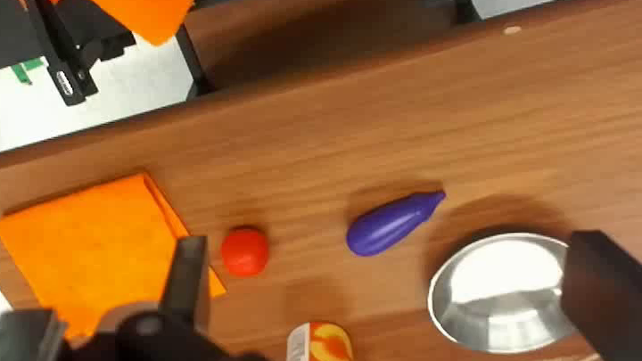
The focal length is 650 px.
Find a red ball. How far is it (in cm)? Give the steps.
Location: (244, 250)
Edge pixels: (242, 225), (242, 277)
Size in pixels = 277 - 225 = 52 px
Actual size ~ 4.4 cm
Distance = focal length * actual size / size in pixels = 650 * 4.4 / 52 = 55.0 cm
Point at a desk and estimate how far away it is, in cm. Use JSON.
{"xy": [557, 106], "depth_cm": 48.8}
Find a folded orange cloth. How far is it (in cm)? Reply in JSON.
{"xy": [94, 240], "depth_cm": 58.3}
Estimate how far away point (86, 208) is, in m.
0.563
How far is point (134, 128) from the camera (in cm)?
53.1
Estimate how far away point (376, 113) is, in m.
0.503
